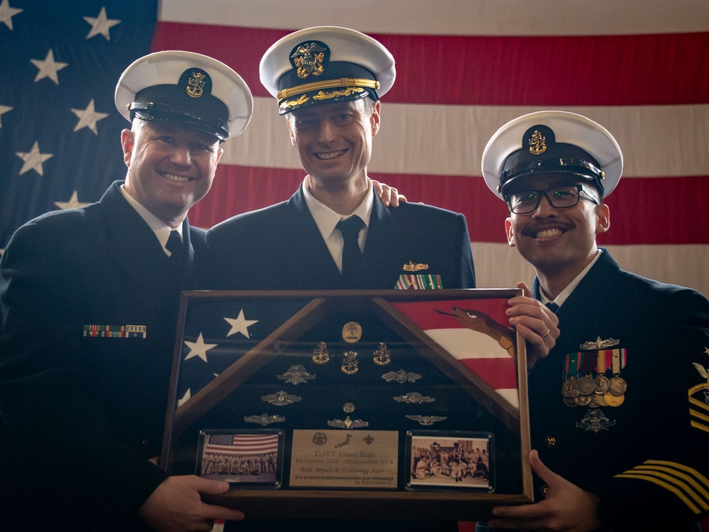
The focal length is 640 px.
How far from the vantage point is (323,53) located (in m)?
1.92

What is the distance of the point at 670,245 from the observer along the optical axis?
9.51 feet

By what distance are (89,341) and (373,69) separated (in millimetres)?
1154

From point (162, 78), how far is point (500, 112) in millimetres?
1798

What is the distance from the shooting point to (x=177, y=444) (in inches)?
58.4

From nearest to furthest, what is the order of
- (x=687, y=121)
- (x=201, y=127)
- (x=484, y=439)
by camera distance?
(x=484, y=439)
(x=201, y=127)
(x=687, y=121)

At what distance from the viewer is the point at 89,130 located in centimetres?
314

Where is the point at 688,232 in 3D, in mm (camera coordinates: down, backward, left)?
(-153, -2892, -1518)

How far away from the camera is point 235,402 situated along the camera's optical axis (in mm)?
1544

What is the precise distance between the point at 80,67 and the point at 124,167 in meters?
0.56

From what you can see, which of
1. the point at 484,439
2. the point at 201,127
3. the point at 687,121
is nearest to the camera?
the point at 484,439

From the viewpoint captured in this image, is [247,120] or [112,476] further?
[247,120]

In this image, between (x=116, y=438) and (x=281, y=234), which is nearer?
(x=116, y=438)

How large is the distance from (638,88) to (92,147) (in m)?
2.69

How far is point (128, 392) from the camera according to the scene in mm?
1664

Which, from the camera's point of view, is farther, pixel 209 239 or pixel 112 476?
pixel 209 239

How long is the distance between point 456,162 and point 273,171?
896 mm

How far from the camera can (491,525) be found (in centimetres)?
145

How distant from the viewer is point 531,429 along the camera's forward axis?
1.71 metres

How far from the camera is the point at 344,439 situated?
1.48 meters

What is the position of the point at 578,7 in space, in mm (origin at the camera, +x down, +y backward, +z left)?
(-1310, -3228, -1135)

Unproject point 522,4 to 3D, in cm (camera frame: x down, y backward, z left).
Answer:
(-135, -327, -86)

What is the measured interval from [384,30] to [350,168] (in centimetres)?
168
